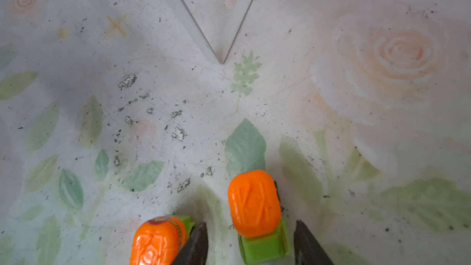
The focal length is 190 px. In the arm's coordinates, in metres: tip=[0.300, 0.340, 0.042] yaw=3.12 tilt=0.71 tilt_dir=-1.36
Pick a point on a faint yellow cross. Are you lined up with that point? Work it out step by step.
Faint yellow cross: pixel (116, 24)
Where the gripper would land if lowered straight down: (248, 233)
Gap right in the image ≈ -0.136 m
Gap up in the image ≈ 0.159 m
Image right, in the arm's axes = (cos(yaw), sin(yaw)) = (cos(3.12), sin(3.12)) = (-1.000, 0.022)
Image up, in the arm's axes = (-sin(yaw), cos(yaw)) = (-0.022, -1.000)
Move = gap right * image right + gap up * image up = -0.136 * (-1.000, 0.022) + 0.159 * (-0.022, -1.000) = (0.133, -0.162) m
Target = tip + move = (0.300, 0.340) + (0.133, -0.162) = (0.433, 0.178) m
Length of the move = sqrt(0.133^2 + (-0.162)^2) = 0.210 m
Lined up (within 0.02 m)? 0.210 >= 0.02, so no
